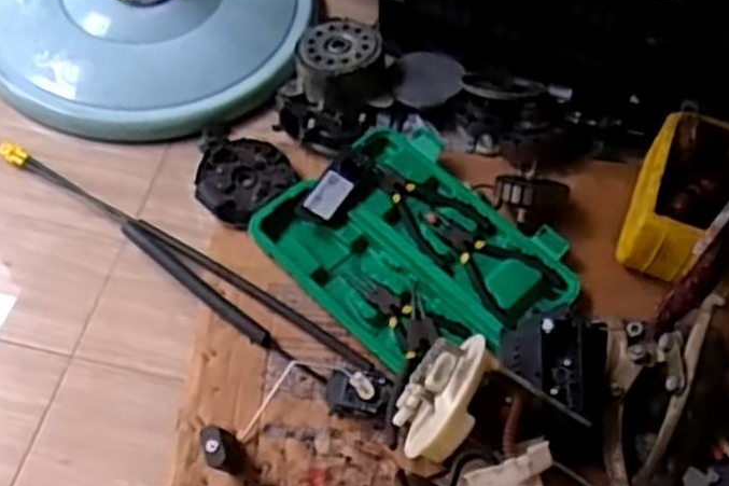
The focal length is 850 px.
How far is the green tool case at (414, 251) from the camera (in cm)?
87.6
